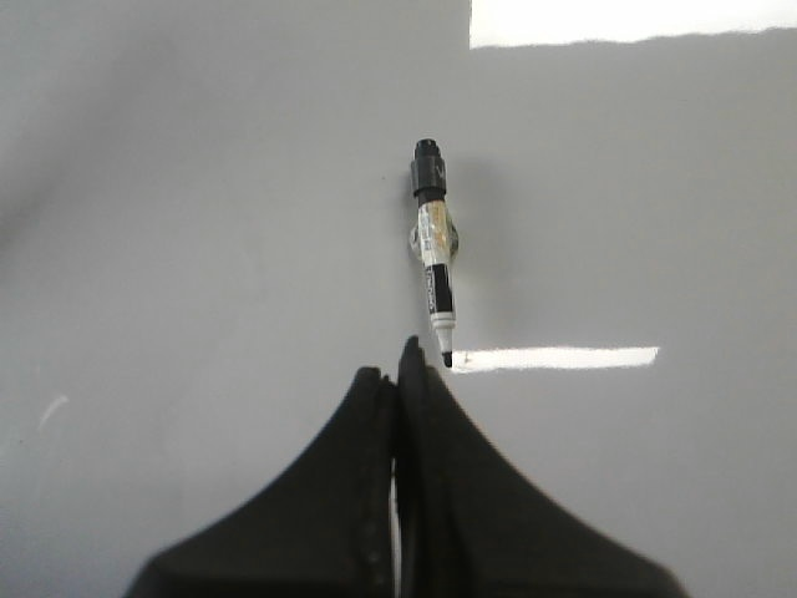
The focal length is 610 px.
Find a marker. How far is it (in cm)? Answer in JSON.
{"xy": [432, 256], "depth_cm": 34.9}
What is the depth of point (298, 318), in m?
0.366
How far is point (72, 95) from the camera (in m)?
0.405
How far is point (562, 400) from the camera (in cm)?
35.3
